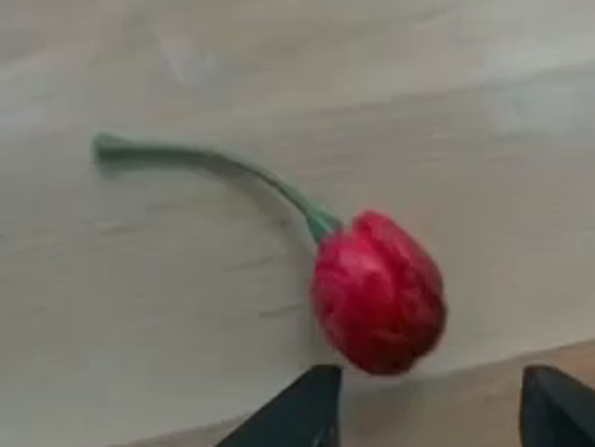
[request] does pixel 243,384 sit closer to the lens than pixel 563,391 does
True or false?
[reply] False
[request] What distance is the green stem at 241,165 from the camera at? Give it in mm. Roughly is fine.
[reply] 108 mm
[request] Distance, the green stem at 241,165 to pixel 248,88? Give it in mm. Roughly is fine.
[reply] 11 mm
